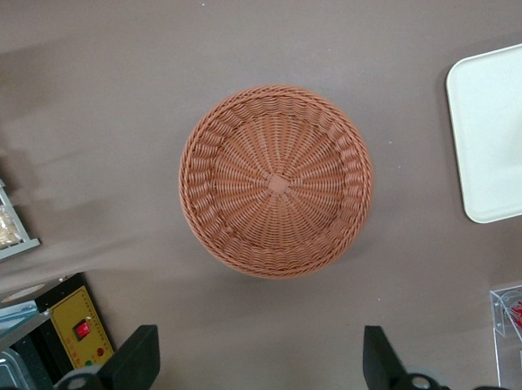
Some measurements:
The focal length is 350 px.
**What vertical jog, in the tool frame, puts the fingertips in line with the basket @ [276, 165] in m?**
Up: 0.072 meters.

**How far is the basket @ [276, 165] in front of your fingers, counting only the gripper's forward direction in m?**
0.415 meters.

